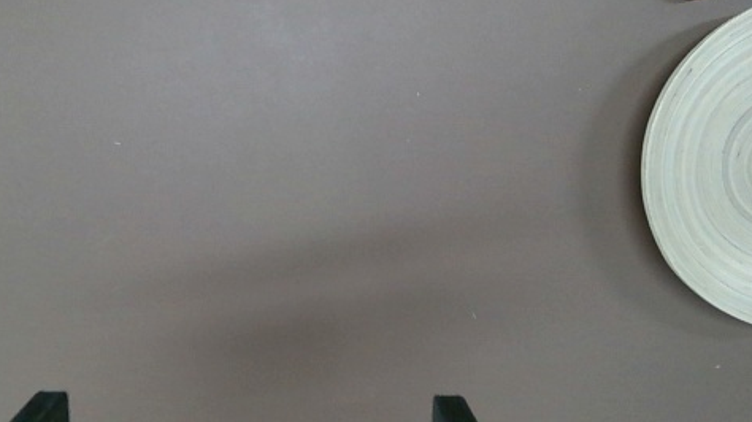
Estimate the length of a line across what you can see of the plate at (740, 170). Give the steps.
Real size ≈ 24.7 cm
Edges: (717, 29), (717, 308)
Size in the image = 308 - 29 = 279 px
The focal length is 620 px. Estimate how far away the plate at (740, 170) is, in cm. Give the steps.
Distance from the camera = focal length * real size / size in the image = 620 * 24.7 / 279 = 54.9 cm
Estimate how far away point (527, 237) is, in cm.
56.8
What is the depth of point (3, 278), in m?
0.585
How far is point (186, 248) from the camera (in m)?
0.577
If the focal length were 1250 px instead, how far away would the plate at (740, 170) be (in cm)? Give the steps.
Distance from the camera = focal length * real size / size in the image = 1250 * 24.7 / 279 = 110.7 cm
